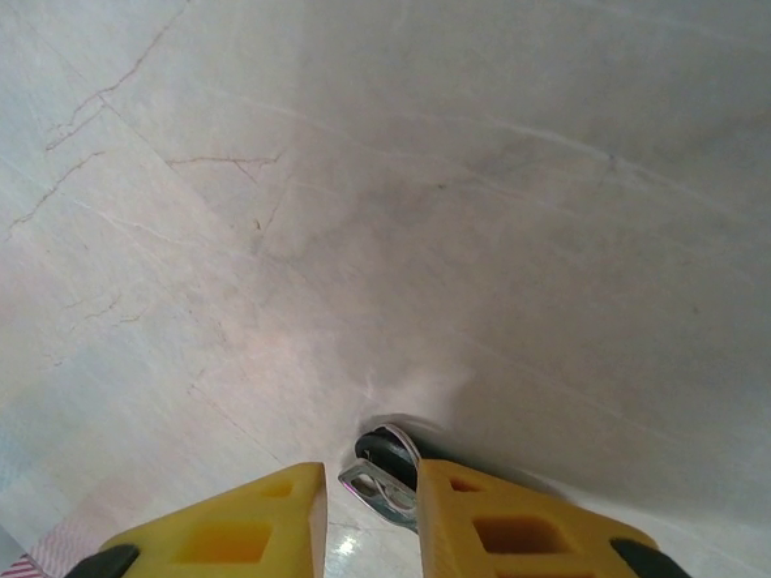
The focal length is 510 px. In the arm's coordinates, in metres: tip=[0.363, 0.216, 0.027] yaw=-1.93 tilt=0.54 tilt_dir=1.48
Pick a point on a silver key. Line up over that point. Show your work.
Silver key: pixel (384, 475)
Where the gripper would land: (400, 442)
Gap right in the image ~ -0.003 m
Gap up in the image ~ -0.010 m
Image right, in the arm's axes = (cos(yaw), sin(yaw)) = (cos(-1.93), sin(-1.93)) = (-0.352, -0.936)
Image up, in the arm's axes = (-sin(yaw), cos(yaw)) = (0.936, -0.352)
Move = gap right * image right + gap up * image up = -0.003 * (-0.352, -0.936) + (-0.010) * (0.936, -0.352) = (-0.008, 0.006) m
Target = tip + move = (0.363, 0.216) + (-0.008, 0.006) = (0.355, 0.222) m
Distance to move = sqrt((-0.008)**2 + 0.006**2) = 0.010 m
Lined up before the move (within 0.02 m)? 0.010 < 0.02, so yes
